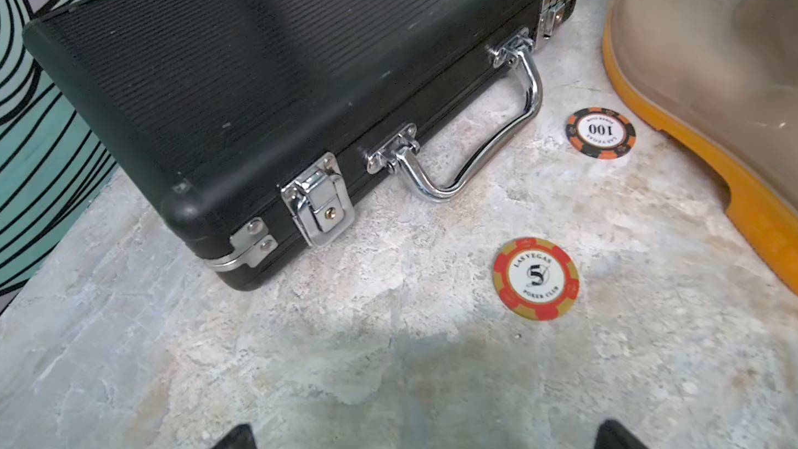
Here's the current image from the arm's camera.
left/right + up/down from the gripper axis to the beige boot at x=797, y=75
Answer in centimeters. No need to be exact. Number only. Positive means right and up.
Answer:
(16, 7)
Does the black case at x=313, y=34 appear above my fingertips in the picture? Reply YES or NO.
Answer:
YES.
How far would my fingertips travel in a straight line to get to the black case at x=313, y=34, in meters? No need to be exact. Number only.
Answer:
0.18
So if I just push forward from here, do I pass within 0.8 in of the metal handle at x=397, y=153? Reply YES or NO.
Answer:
NO.
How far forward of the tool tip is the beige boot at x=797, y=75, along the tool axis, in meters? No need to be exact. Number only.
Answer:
0.11
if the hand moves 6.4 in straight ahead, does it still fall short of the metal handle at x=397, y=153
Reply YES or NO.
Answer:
NO.
